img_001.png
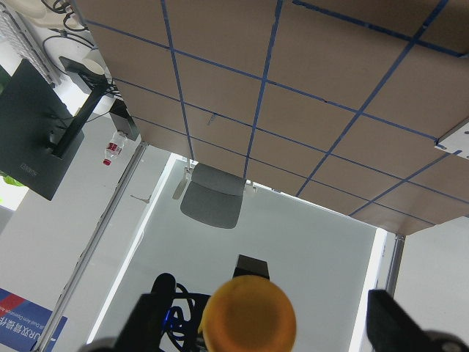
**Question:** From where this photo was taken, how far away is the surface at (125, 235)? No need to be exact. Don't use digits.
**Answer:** two hundred fifty-two centimetres

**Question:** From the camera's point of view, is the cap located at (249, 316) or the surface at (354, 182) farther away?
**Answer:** the surface at (354, 182)

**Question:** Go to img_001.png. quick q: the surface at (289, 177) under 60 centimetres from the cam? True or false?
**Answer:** false

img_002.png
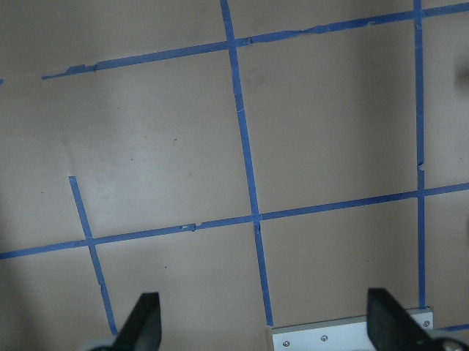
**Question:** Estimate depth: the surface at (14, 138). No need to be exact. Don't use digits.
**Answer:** forty-six centimetres

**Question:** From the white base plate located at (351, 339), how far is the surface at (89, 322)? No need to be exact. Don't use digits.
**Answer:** forty-two centimetres

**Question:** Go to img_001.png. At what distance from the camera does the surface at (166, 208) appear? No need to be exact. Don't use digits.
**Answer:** two hundred fifty-six centimetres

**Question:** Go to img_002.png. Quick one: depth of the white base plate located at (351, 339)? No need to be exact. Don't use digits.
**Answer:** fifty-four centimetres

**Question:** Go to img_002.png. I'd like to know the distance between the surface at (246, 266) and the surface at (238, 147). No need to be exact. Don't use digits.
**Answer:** eighteen centimetres

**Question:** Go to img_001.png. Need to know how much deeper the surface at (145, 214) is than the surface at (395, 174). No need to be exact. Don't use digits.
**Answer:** one hundred fifty-four centimetres

